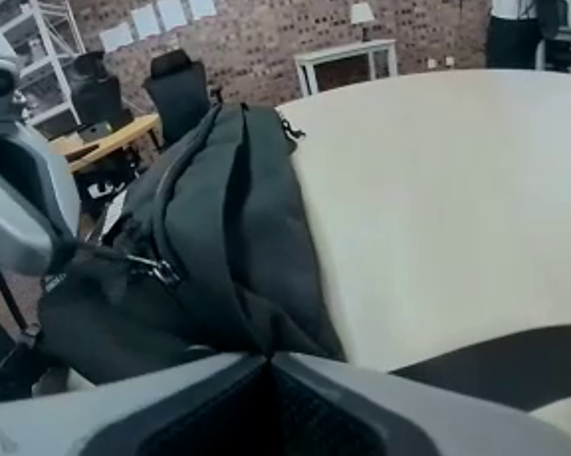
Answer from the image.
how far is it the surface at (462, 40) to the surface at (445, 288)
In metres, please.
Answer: 3.84
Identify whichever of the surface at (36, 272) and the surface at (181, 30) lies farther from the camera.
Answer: surface at (181, 30)
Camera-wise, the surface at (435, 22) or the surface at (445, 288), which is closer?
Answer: surface at (445, 288)
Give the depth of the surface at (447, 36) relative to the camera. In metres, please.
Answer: 2.70
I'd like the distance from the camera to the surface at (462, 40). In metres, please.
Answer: 2.74
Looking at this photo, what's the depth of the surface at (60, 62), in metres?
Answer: 2.03
